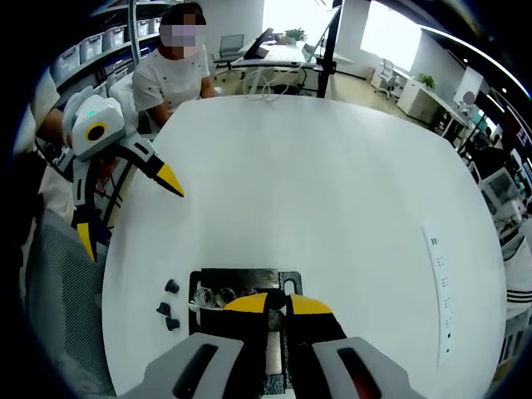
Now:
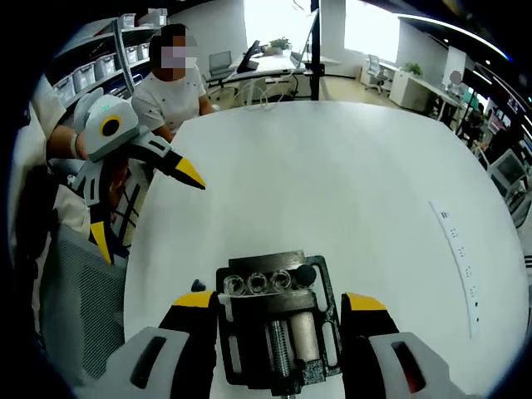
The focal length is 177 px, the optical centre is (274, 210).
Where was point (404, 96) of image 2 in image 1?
[412, 105]
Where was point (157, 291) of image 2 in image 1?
[134, 284]
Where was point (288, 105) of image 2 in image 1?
[291, 99]
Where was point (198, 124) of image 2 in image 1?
[195, 108]
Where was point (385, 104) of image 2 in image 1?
[392, 111]
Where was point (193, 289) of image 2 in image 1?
[166, 289]
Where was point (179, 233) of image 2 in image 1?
[159, 228]
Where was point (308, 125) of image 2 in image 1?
[308, 125]
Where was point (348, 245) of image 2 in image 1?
[328, 264]
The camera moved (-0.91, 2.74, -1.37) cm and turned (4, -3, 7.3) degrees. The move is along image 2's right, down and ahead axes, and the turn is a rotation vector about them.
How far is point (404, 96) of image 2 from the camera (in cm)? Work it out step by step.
In image 1: (412, 105)
Lens distortion: too large to triangulate
Estimated depth ≈ 190.2 cm
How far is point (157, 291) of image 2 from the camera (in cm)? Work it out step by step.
In image 1: (134, 284)
Lens distortion: too large to triangulate
Estimated depth ≈ 19.4 cm
